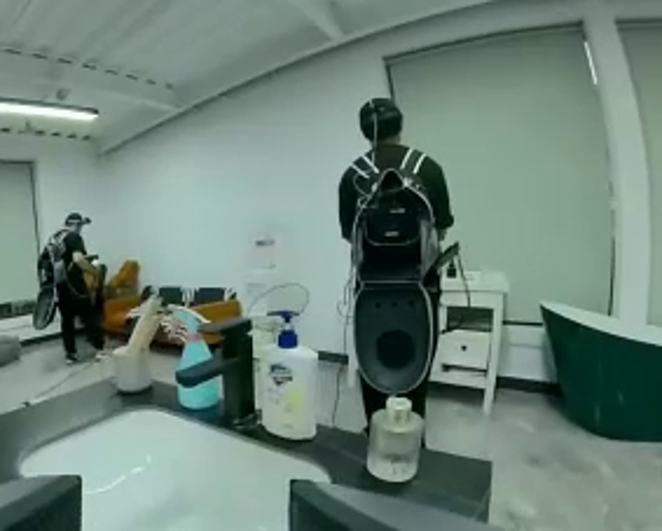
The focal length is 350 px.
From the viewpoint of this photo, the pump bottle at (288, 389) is 0.5 meters away.
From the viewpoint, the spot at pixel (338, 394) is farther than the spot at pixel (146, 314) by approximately 1.8 meters.
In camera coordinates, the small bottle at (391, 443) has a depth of 0.4 meters.
